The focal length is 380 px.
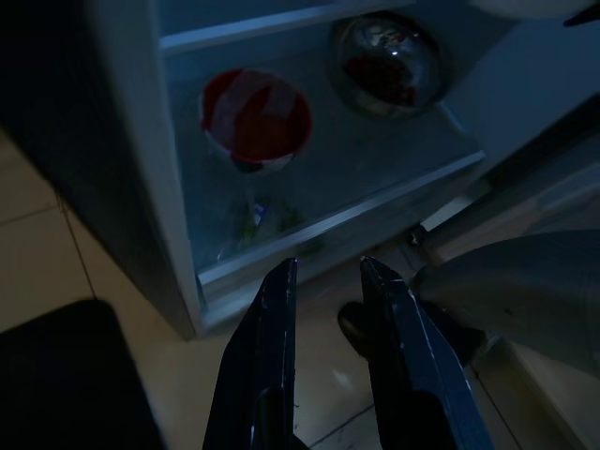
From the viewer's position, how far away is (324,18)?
0.290 m

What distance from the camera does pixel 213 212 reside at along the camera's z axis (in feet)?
1.514

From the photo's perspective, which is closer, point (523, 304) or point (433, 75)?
point (523, 304)

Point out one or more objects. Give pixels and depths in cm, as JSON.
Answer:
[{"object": "shiny metal bowl", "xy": [390, 62], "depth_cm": 53.7}]

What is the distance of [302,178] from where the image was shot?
20.07 inches

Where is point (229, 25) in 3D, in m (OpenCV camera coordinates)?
(-0.052, -0.135, 0.259)

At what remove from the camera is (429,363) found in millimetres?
70

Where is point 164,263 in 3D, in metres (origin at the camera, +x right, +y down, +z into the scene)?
(-0.081, 0.023, 0.218)

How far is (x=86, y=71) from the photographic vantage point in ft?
0.273

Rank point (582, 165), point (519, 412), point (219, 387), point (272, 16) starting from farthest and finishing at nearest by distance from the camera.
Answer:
point (519, 412) > point (582, 165) > point (272, 16) > point (219, 387)

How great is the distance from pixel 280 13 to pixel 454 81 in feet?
1.242

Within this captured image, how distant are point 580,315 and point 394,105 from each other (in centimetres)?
31.5

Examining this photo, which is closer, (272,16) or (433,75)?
(272,16)

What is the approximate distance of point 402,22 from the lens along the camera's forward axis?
20.55 inches

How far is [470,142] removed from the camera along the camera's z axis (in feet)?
1.919

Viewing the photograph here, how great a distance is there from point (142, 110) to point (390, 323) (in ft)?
0.266

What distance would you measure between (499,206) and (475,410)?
610mm

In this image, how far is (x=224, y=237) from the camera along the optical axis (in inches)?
17.85
